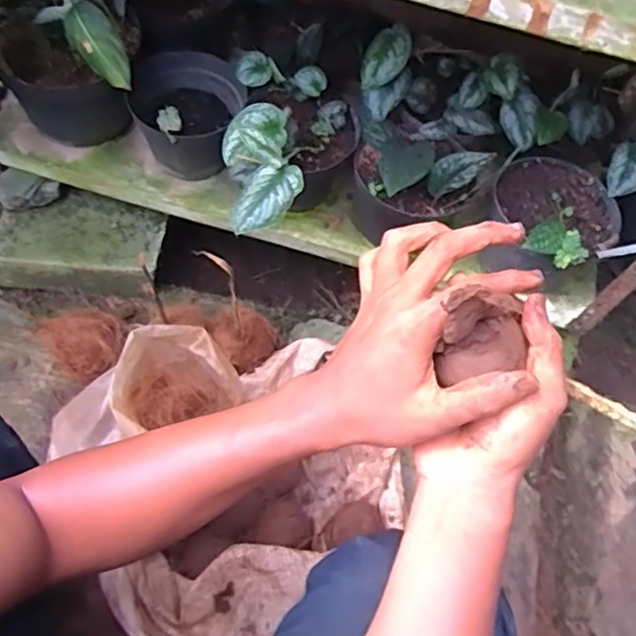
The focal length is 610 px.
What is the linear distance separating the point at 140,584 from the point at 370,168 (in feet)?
2.101

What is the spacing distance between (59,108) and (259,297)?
0.410 metres

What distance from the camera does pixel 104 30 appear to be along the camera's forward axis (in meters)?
0.751

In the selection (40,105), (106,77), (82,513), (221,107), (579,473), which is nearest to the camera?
(82,513)

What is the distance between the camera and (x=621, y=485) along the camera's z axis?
0.980 m

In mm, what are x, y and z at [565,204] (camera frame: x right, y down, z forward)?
(342, -157, 847)

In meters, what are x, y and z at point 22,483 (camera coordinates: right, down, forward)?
(-0.210, 0.118, 0.431)

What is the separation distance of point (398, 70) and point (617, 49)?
32.5 cm

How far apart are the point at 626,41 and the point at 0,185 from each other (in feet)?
2.839

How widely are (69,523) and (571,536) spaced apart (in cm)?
85.7

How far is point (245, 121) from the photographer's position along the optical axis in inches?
30.05

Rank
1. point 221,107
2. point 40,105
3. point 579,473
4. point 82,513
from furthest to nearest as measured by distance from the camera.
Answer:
1. point 579,473
2. point 221,107
3. point 40,105
4. point 82,513

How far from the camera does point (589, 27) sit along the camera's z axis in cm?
55.3

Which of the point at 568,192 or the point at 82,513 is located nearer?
the point at 82,513

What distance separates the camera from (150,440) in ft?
1.450

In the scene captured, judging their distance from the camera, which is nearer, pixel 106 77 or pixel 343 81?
pixel 106 77

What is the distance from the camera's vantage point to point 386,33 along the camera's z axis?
0.840m

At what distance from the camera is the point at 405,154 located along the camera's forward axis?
828 mm

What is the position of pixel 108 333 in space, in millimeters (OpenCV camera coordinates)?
(-310, 24, 897)

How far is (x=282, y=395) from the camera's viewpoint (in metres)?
0.404

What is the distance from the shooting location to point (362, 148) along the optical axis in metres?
0.876

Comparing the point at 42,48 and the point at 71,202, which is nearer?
the point at 42,48

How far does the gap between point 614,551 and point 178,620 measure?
649 millimetres
